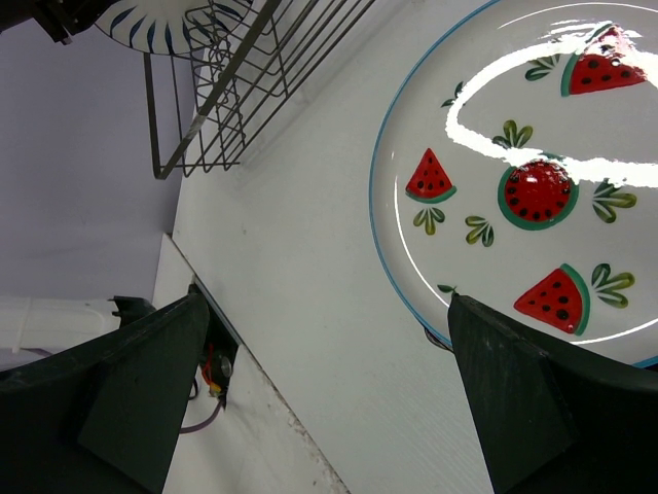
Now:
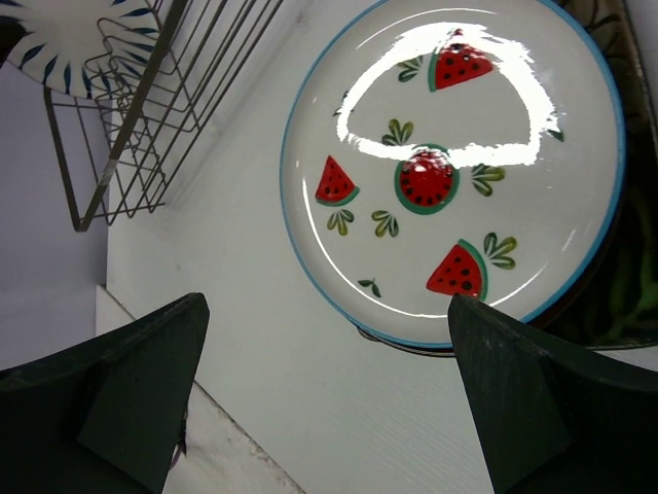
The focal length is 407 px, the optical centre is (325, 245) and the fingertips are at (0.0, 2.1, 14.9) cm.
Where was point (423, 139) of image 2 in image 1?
[541, 147]
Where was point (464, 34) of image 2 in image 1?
[619, 35]
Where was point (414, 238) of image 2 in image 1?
[510, 252]
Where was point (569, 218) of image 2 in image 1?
out of view
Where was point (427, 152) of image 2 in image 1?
[543, 163]
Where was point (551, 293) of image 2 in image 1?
out of view
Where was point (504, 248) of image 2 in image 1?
[617, 283]
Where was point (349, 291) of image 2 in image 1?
[425, 293]
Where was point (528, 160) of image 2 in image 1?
out of view
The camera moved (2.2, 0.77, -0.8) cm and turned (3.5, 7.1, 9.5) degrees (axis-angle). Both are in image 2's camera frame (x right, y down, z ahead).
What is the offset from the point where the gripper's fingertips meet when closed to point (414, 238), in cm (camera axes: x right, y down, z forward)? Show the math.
Same point in image 1: (510, 252)
Lens distortion: small
With the camera's turn undone = (510, 252) rotated by (-3.5, -7.1, -9.5) degrees = (453, 251)
Disparity in x = 453 - 414 = 39 px
Pixels from centre = 453 - 325 = 128 px
Depth = (focal length * move right - pixels from centre * move ahead) / disparity = (407 * 2.2 - 128 * (-0.8)) / 39 = (895.4 - (-102.4)) / 39 = 997.8 / 39 = 25.6 cm
Right of the camera = (x - centre x) * depth / focal length = (414 - 325) * 25.6 / 407 = 5.6 cm
Down from the camera = (y - centre y) * depth / focal length = (238 - 245) * 25.6 / 407 = -0.4 cm
From the fingertips = (right, down, depth) - fingertips = (5.6, -0.4, 25.6) - (0.0, 2.1, 14.9) = (5.6, -2.5, 10.7) cm
If I closed now, would that point be between the fingertips? no
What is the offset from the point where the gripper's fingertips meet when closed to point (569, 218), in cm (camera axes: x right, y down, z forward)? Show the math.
Same point in image 1: out of view, so can't triangulate
Depth: about 19.1 cm
Right of the camera: about 11.6 cm
Down from the camera: about -1.3 cm
From the fingertips = (right, down, depth) - fingertips = (11.6, -1.3, 19.1) - (0.0, 2.1, 14.9) = (11.6, -3.4, 4.2) cm
If I closed now, would that point be between the fingertips? no
